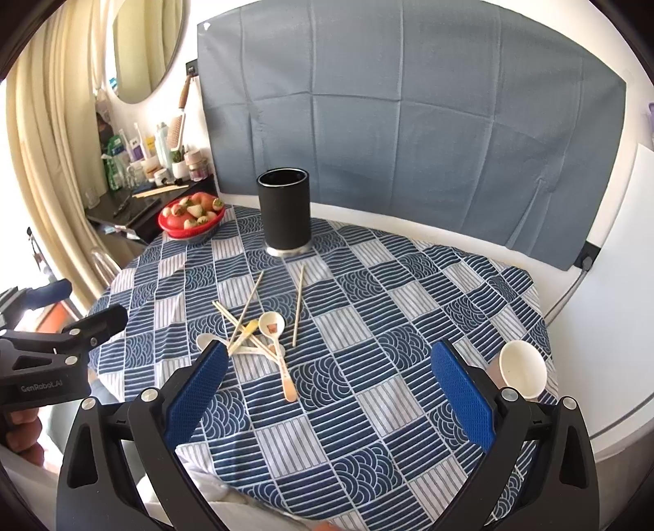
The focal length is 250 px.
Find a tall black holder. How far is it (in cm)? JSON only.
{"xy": [285, 199], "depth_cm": 45.2}
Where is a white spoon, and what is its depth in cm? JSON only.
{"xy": [271, 323], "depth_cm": 39.9}
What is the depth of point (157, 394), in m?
0.064
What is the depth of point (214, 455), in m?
0.240
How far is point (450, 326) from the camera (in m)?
0.394
